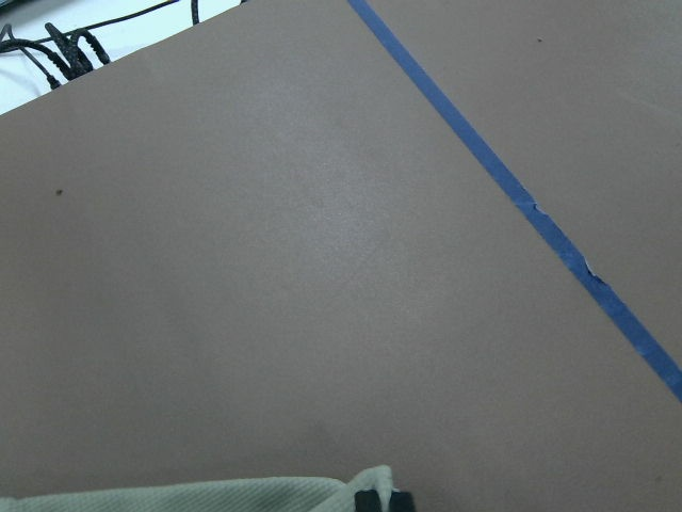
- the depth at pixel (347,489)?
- about 18.3 cm
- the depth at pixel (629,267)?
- about 23.5 cm
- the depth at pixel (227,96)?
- about 30.2 cm
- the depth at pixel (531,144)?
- about 26.9 cm
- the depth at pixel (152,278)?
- about 25.3 cm
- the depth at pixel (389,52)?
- about 30.6 cm
